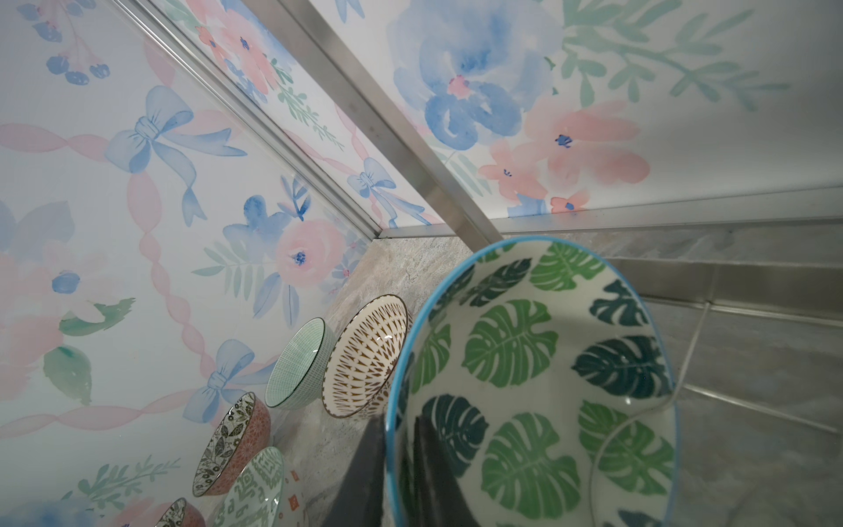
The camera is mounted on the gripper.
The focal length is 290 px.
- I want to know the distance between the gripper fingertips and the leaf bowl at (531, 361).
- I'd put it at 7.5 cm.
- I want to know the distance between the gripper fingertips and the pink floral bowl at (250, 431).
- I'd put it at 35.4 cm.
